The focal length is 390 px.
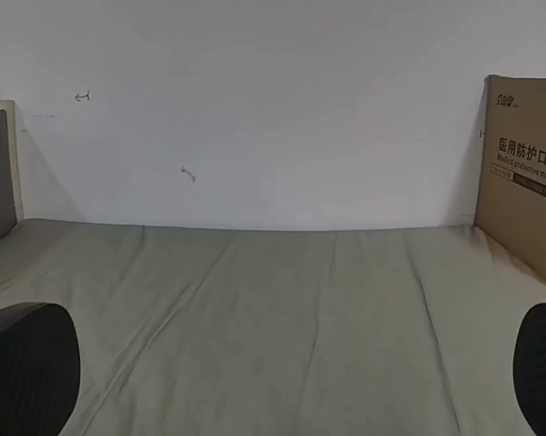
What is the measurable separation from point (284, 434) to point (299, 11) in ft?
3.31

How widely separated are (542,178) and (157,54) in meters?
1.11

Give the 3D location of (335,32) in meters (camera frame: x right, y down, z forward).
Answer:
(0.178, -0.522, 1.014)

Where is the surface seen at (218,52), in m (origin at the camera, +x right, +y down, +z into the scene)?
(-0.159, -0.459, 1.026)

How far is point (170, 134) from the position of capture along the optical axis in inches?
43.40

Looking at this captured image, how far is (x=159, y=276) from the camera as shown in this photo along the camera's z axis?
0.89 metres

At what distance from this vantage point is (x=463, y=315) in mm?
729

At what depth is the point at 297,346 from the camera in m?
0.67

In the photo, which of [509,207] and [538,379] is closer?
[538,379]

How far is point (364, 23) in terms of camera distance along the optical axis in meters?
1.00

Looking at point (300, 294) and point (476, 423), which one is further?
point (300, 294)

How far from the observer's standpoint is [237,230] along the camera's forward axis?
1178 millimetres

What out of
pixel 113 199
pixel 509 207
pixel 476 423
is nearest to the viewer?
pixel 476 423

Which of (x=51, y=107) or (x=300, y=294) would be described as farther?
(x=51, y=107)

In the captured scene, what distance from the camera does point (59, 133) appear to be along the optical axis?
3.583 ft

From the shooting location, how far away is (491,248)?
3.392ft

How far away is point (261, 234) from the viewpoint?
3.798ft

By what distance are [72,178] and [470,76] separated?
1.30 m

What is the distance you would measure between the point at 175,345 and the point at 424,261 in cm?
64.8

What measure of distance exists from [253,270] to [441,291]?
435 mm

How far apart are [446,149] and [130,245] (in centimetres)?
98.2

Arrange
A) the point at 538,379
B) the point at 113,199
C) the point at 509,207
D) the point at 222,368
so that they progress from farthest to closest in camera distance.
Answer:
the point at 113,199 → the point at 509,207 → the point at 222,368 → the point at 538,379

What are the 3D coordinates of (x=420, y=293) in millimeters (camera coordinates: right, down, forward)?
(317, 177, 826)
